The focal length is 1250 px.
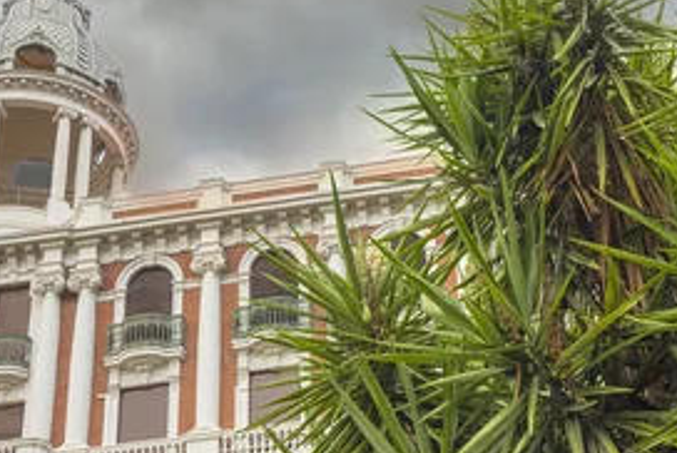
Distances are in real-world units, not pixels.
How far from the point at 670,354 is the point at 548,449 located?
1.18 m

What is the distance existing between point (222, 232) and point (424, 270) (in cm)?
1807

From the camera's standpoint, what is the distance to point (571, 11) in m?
9.99

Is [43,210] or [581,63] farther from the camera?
[43,210]

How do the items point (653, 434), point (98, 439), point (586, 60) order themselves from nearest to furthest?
point (653, 434), point (586, 60), point (98, 439)

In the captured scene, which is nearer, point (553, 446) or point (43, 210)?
point (553, 446)

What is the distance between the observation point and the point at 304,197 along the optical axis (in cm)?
2772

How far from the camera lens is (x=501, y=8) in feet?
32.9

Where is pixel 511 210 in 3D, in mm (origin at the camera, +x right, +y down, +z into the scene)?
(1346, -126, 9646)

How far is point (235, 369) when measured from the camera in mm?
26277

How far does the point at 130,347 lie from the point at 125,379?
2.31 feet

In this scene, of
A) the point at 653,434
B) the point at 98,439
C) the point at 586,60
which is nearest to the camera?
the point at 653,434

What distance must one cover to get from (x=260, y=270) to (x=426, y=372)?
1736cm

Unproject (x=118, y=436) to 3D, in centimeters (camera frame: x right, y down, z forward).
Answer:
(-454, 434, 2586)

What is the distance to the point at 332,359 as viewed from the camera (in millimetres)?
10413

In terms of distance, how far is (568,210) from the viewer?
32.5 feet

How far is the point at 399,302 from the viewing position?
1055 cm

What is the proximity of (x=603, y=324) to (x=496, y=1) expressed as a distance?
3.13m

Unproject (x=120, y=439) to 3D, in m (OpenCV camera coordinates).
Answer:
(-4.48, 4.39, 25.84)

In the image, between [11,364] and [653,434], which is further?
[11,364]

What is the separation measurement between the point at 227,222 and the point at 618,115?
18.8 meters

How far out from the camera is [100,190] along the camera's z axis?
33.2 metres

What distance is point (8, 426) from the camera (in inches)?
1036
